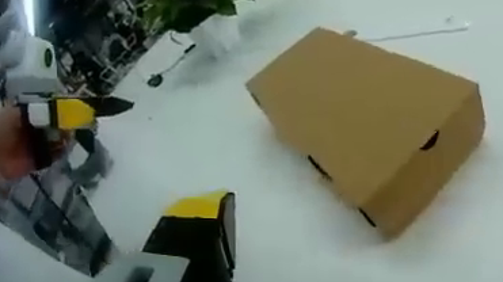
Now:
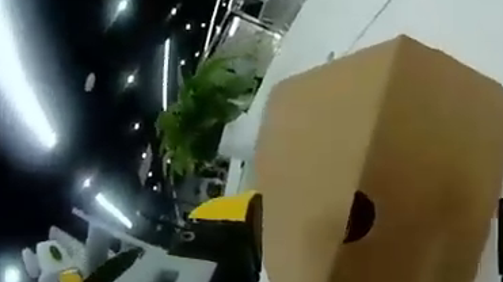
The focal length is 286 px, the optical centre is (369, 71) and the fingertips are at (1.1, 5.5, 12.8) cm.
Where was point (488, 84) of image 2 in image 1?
[481, 121]
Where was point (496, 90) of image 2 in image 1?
[481, 124]
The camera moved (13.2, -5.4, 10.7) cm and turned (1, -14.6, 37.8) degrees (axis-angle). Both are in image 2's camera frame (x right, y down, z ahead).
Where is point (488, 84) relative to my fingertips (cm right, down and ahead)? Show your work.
In image 1: (481, 121)
Lens distortion: too large to triangulate
Depth ≈ 13.7 cm
Right of the camera ≈ 6.1 cm
Down from the camera ≈ 0.7 cm
Offset = (right, down, depth) − fingertips = (6.1, 0.7, 13.7) − (1.1, 5.5, 12.8) = (5.0, -4.8, 0.9) cm
If I closed now, would that point be between the fingertips? no
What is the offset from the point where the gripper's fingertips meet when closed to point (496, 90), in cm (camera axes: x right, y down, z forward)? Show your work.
In image 1: (481, 124)
Lens distortion: too large to triangulate
Depth ≈ 14.1 cm
Right of the camera ≈ 6.7 cm
Down from the camera ≈ 1.0 cm
Offset = (right, down, depth) − fingertips = (6.7, 1.0, 14.1) − (1.1, 5.5, 12.8) = (5.6, -4.5, 1.3) cm
If I closed now, would that point be between the fingertips? no
